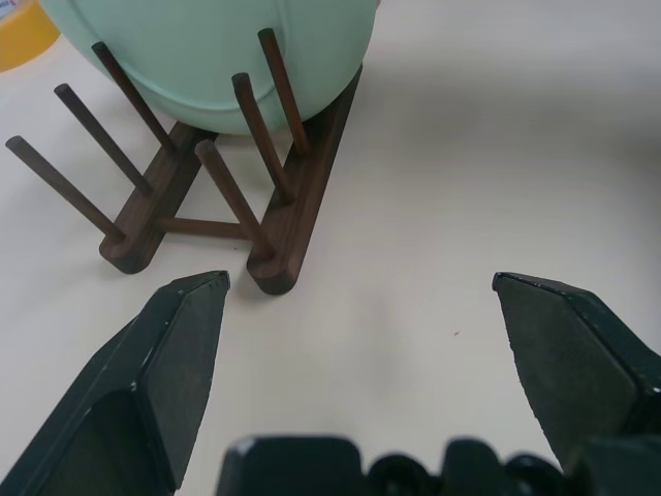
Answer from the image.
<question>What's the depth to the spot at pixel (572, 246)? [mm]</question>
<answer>Approx. 187 millimeters</answer>
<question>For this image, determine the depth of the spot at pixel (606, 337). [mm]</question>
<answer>Approx. 67 millimeters</answer>
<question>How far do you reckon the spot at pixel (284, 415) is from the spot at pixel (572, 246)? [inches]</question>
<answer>Approx. 5.8 inches</answer>
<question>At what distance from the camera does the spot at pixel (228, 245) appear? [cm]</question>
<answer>Approx. 22.4 centimeters</answer>
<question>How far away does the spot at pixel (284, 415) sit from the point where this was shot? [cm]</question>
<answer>Approx. 16.7 centimeters</answer>
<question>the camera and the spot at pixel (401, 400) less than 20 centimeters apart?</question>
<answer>Yes</answer>
